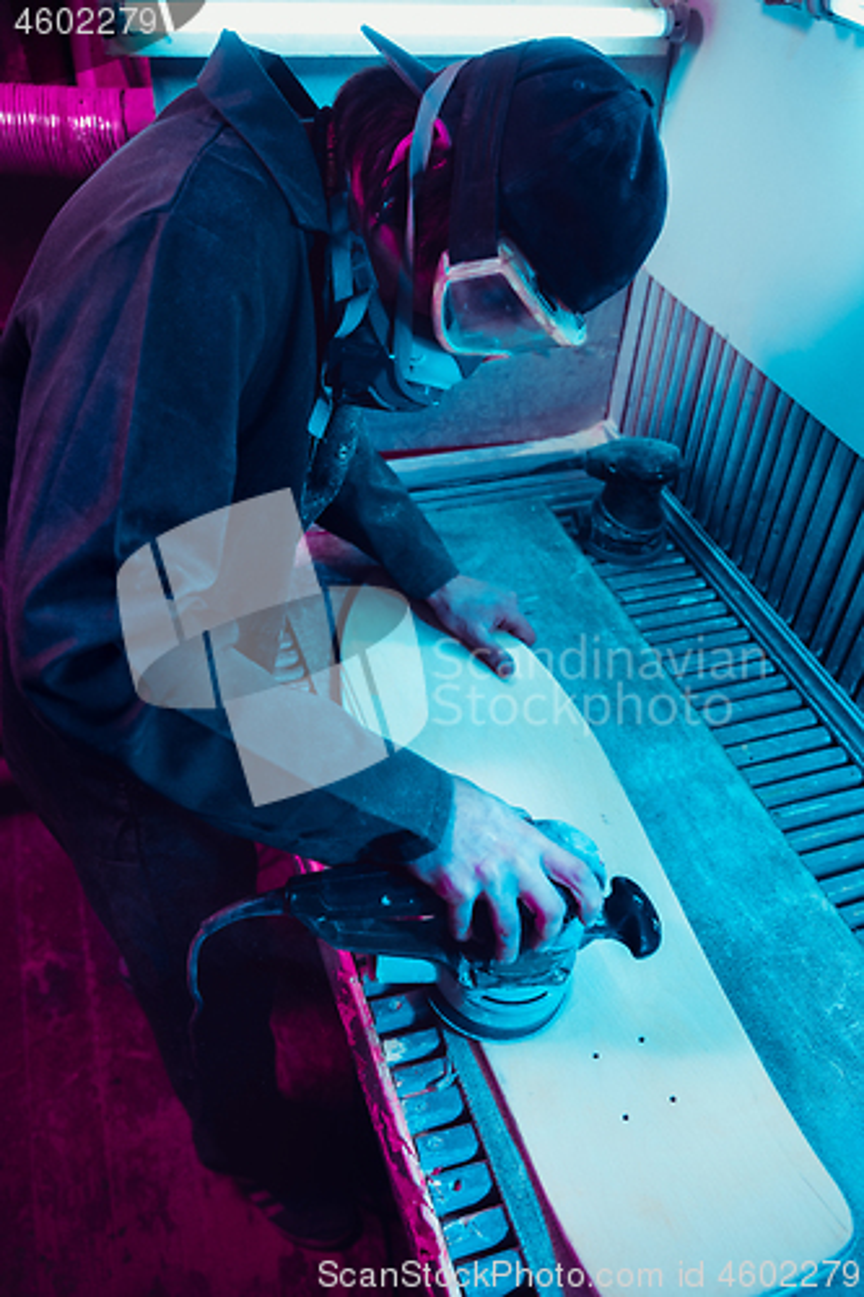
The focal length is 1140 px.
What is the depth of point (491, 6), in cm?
144.9
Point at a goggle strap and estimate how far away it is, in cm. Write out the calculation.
Pixel: (481, 156)
Edge pixels: (465, 260), (496, 50)
Size in the image = sqrt((496 - 465)^2 + (260 - 50)^2) = 212 px
True size ≈ 16.5 cm
Distance = focal length * true size / size in the image = 1140 * 16.5 / 212 = 88.7 cm
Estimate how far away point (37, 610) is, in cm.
85.7
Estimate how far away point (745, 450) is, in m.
1.573
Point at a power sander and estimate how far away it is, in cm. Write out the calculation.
Pixel: (429, 940)
Edge pixels: (211, 919), (647, 955)
Size in the image = sqrt((647 - 211)^2 + (955 - 919)^2) = 437 px
True size ≈ 40.3 cm
Distance = focal length * true size / size in the image = 1140 * 40.3 / 437 = 105.1 cm
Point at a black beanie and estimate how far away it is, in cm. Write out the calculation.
Pixel: (577, 169)
Edge pixels: (548, 40), (603, 299)
Size in the image = sqrt((603 - 548)^2 + (299 - 40)^2) = 265 px
True size ≈ 20.5 cm
Distance = focal length * true size / size in the image = 1140 * 20.5 / 265 = 88.2 cm
